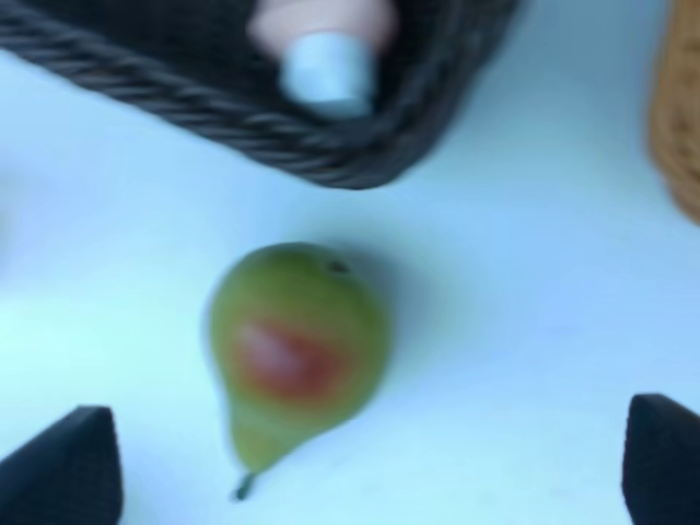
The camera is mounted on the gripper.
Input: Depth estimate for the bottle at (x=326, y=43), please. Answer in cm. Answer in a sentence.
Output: The bottle at (x=326, y=43) has a depth from the camera of 21.2 cm.
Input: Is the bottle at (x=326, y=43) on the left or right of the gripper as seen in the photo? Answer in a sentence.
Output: From the hand's current position, the bottle at (x=326, y=43) is to the left.
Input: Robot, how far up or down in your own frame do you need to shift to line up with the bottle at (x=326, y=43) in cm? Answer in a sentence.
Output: To line the gripper up with the bottle at (x=326, y=43) in its own frame, it must move 5.9 cm up.
